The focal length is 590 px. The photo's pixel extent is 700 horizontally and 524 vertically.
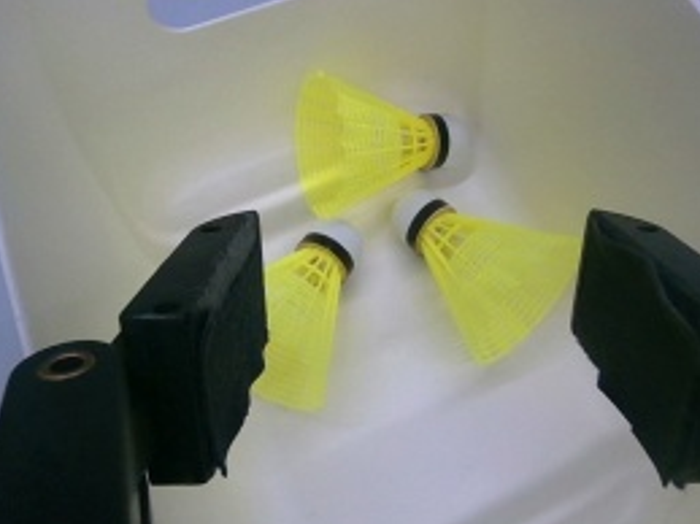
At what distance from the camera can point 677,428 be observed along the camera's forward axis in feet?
0.253

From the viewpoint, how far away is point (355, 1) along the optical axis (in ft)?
0.793

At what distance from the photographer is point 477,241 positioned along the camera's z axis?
24.4 cm

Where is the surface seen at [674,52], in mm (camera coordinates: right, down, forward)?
(92, -60, 163)

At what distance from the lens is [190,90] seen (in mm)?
248

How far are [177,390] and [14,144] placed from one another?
4.46 inches

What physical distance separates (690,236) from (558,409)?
10.8 cm

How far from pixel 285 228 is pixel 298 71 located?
73 mm

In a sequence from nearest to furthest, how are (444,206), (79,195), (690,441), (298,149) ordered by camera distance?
(690,441), (79,195), (444,206), (298,149)

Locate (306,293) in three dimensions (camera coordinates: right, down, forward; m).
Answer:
(-0.017, 0.012, 0.234)

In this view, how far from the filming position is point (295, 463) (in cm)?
25.1

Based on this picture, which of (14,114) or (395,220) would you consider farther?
(395,220)

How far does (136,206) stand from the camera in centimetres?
27.0

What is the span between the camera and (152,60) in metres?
0.228

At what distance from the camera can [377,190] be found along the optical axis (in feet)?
0.893

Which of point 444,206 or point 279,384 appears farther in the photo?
point 444,206

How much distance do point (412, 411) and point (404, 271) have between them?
6.6cm

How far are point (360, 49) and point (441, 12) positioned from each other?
3.9cm

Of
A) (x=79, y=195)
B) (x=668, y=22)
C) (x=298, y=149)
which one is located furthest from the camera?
(x=298, y=149)

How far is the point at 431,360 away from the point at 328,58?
0.470 feet

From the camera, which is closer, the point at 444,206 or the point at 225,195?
the point at 444,206

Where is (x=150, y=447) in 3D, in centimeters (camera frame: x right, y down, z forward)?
(-2.7, 2.5, 7.9)

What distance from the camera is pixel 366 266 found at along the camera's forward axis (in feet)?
0.928
